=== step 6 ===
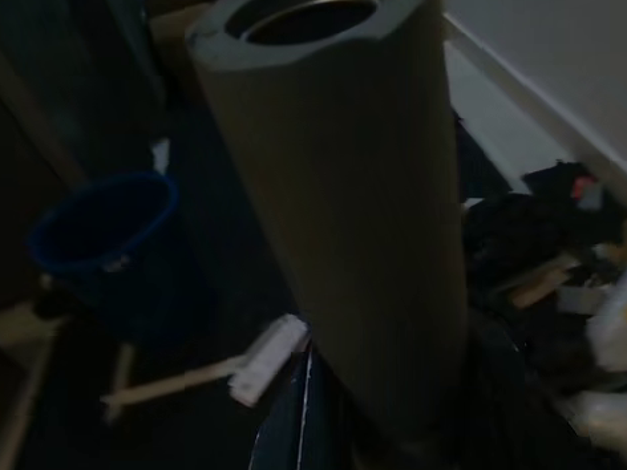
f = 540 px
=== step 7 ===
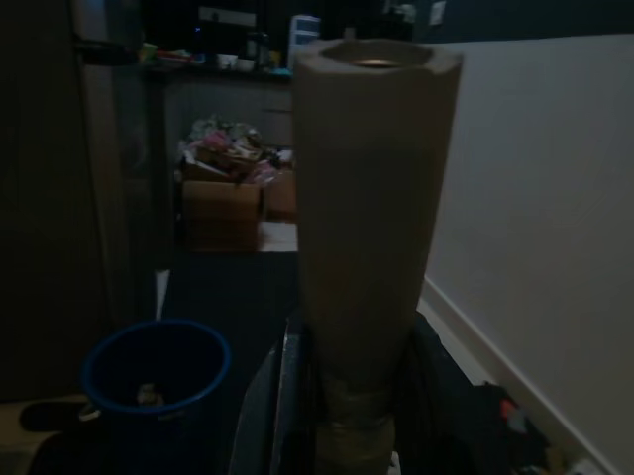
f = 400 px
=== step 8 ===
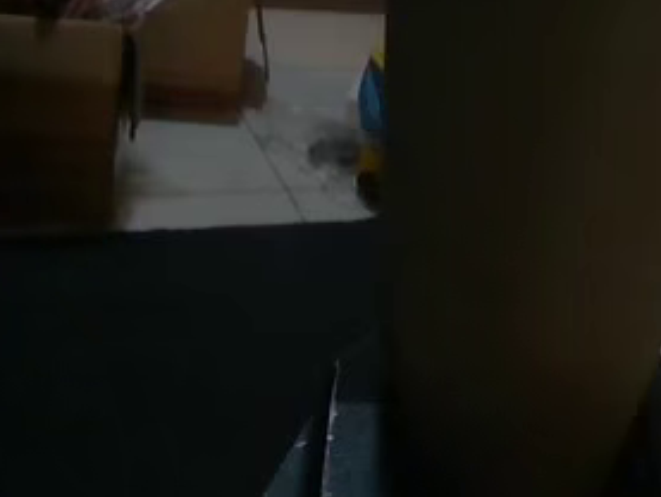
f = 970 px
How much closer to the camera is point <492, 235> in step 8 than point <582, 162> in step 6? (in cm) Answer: 107.1 cm.
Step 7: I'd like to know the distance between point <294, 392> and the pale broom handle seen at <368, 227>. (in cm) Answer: About 3.1 cm.
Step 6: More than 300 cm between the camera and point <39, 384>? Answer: No.
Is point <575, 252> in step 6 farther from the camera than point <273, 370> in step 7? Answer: Yes.
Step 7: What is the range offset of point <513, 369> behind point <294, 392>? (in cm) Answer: About 109.4 cm.
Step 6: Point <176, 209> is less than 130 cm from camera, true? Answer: Yes.
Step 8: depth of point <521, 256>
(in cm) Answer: About 6.5 cm.
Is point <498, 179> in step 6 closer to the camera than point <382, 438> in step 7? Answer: No.
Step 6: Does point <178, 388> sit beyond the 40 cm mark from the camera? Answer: Yes.
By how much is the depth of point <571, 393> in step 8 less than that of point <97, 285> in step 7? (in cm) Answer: 84.6 cm.
